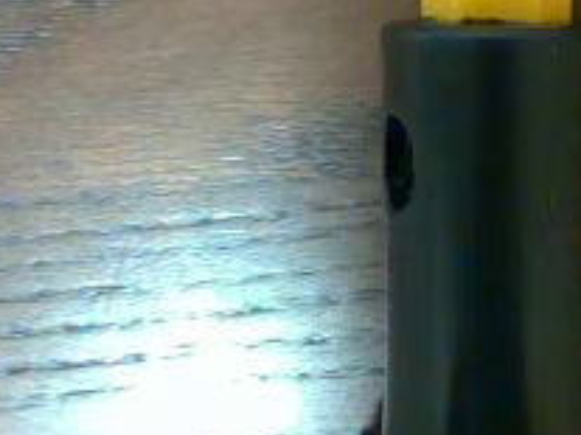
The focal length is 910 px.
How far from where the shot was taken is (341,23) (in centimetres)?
8.3

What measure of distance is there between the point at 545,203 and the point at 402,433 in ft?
0.074

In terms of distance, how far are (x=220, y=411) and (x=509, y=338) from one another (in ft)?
0.130

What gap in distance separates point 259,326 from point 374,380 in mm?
13

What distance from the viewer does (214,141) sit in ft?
0.293

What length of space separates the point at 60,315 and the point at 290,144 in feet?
0.102

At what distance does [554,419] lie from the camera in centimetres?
7.0

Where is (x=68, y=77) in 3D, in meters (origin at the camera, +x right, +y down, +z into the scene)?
(-0.020, -0.013, 0.091)

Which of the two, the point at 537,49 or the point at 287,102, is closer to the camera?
the point at 537,49

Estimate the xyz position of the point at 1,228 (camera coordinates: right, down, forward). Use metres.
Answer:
(-0.028, 0.001, 0.098)

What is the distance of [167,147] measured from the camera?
0.298 feet

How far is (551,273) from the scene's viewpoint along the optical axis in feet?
0.223

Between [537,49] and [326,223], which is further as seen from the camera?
[326,223]

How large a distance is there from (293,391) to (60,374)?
0.98 inches

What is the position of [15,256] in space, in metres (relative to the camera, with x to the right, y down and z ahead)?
(-0.027, 0.004, 0.099)

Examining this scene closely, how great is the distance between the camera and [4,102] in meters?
0.094

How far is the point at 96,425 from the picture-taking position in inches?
4.04

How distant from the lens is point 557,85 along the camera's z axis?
0.066m

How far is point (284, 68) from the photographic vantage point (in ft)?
0.280

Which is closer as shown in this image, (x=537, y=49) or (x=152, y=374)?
(x=537, y=49)
